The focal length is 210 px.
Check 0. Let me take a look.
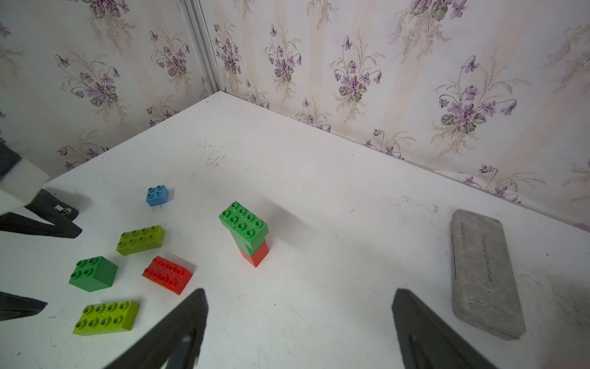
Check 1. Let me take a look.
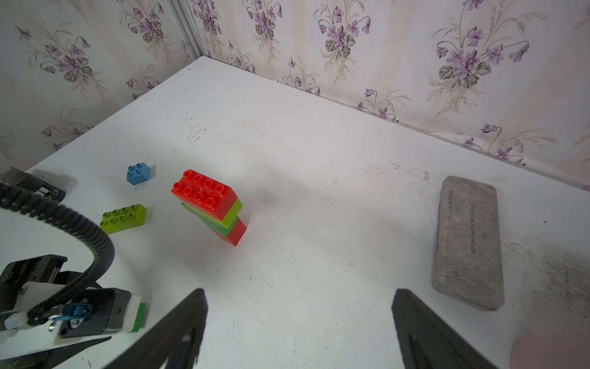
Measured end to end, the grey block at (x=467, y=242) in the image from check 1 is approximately 16.3 cm.
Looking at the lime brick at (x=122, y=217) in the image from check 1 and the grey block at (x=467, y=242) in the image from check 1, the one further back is the lime brick.
